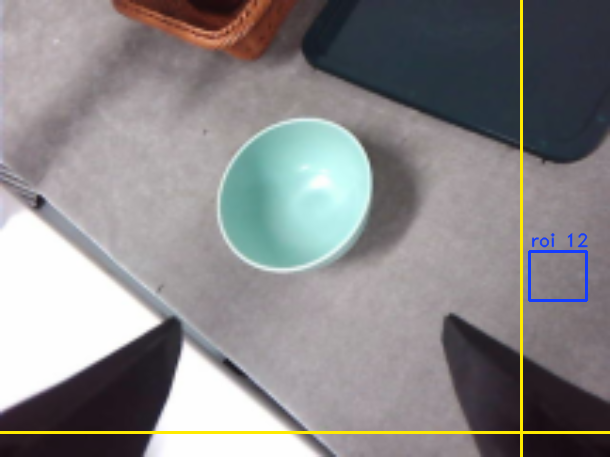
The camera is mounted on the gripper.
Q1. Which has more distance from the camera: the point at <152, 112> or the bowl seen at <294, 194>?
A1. point at <152, 112>

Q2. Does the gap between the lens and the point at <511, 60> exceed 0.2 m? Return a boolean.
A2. True

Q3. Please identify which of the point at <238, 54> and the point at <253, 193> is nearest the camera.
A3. point at <253, 193>

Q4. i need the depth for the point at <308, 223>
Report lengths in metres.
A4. 0.354

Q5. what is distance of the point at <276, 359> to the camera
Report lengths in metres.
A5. 0.331

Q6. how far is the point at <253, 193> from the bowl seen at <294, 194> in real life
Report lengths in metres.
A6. 0.036

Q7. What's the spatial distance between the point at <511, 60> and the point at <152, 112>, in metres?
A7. 0.348

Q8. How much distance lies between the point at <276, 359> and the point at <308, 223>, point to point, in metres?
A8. 0.110

